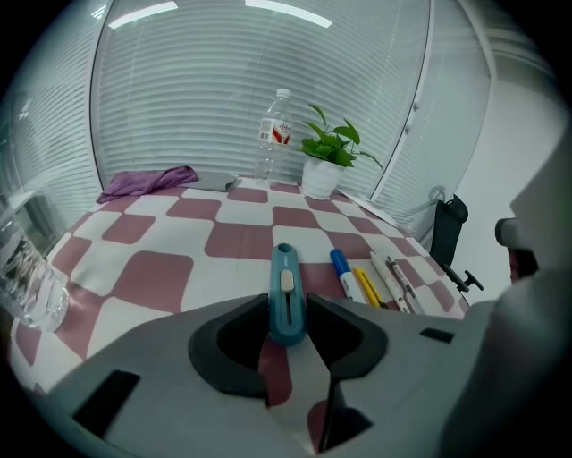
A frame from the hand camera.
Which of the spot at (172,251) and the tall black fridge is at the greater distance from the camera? I'd need a view that shows the tall black fridge, and this one doesn't.
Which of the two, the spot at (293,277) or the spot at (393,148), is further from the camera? The spot at (393,148) is further.
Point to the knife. (286,300)
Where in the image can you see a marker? (341,271)
